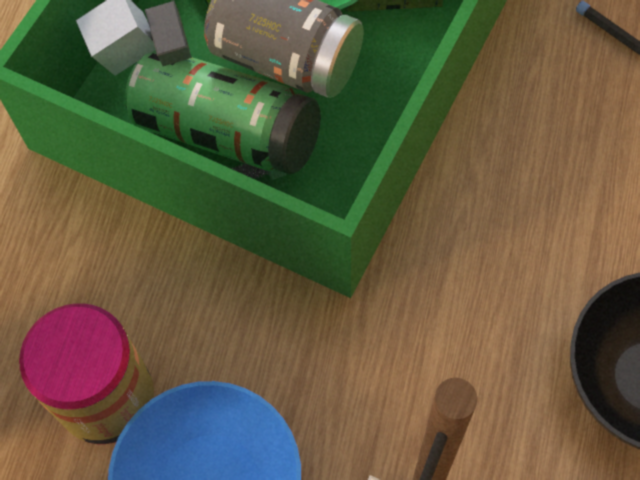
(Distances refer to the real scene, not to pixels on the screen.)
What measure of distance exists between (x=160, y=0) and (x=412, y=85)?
237 mm

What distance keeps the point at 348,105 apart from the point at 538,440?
315 millimetres

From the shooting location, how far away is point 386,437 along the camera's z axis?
2.688 ft

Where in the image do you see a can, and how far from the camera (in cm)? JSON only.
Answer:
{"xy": [85, 371], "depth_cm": 73.1}

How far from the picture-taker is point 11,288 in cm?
87.4

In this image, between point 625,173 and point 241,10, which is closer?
point 241,10

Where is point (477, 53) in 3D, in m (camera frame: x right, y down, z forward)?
(0.134, -0.158, 0.939)

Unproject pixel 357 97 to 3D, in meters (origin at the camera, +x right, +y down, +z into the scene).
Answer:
(0.032, -0.120, 0.931)

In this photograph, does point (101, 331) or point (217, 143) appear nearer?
point (101, 331)

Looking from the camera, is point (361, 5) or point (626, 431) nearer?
point (626, 431)

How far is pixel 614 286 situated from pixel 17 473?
461 mm

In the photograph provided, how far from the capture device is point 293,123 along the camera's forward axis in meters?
0.819

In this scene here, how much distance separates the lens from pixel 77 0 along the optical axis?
87.5cm

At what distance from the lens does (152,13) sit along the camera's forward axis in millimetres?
848

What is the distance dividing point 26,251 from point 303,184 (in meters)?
0.229

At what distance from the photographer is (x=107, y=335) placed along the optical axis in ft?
2.428

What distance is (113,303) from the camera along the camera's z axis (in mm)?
867

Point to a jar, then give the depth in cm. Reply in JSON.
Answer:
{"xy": [287, 41], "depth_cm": 79.1}

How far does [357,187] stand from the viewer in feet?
2.946
